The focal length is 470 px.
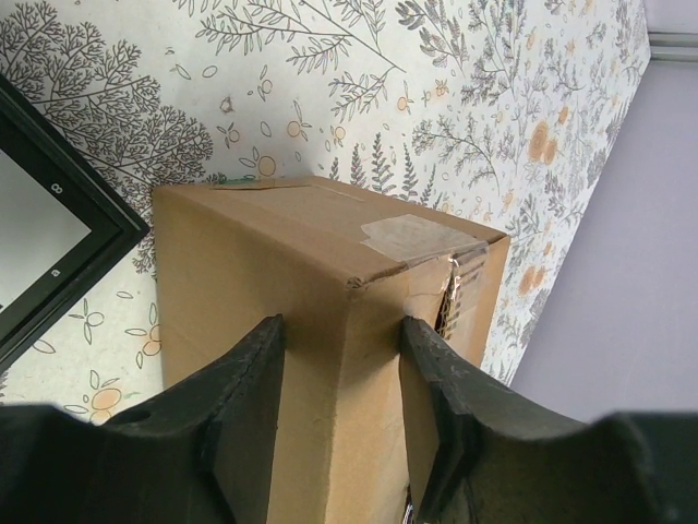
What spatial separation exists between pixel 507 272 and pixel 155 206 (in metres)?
0.42

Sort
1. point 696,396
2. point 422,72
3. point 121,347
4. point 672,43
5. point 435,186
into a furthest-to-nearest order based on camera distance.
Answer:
point 672,43
point 696,396
point 435,186
point 422,72
point 121,347

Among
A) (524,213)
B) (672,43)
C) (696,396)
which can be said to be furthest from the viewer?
(672,43)

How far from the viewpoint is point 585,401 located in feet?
2.07

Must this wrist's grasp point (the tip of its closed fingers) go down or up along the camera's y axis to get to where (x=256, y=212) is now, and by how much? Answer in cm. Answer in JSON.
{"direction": "up", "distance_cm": 3.8}

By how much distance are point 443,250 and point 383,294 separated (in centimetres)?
3.3

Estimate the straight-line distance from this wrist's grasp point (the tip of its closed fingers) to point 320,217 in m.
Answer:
0.04

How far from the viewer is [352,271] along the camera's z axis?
0.13 meters

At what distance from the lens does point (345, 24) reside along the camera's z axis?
24.3cm

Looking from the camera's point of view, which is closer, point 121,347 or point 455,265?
point 455,265

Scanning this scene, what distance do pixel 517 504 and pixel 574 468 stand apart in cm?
1.6

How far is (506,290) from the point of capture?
53.6 centimetres

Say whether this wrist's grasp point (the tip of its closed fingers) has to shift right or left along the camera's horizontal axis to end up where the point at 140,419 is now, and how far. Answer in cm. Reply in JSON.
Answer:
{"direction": "left", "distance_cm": 3.0}

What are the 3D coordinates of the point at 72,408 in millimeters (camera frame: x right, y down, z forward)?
(-120, 64, 203)

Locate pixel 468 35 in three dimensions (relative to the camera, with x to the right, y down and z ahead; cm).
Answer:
(8.3, -15.7, 32.4)

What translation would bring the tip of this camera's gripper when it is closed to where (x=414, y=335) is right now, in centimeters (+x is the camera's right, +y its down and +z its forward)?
(1.8, -0.1, -2.9)

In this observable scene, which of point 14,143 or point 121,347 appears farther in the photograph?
point 121,347

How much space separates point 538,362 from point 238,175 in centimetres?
58.7

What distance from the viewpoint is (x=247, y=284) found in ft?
0.51

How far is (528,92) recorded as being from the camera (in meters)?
0.42

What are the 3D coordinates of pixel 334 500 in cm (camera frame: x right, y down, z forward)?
(-0.5, 7.8, 15.2)

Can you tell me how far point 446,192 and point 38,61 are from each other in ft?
0.92

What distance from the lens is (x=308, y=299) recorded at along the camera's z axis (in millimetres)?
133

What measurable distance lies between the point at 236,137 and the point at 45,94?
7.8 centimetres

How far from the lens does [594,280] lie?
0.66 m

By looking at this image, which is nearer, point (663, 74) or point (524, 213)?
point (524, 213)

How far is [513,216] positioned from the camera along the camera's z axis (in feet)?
1.57
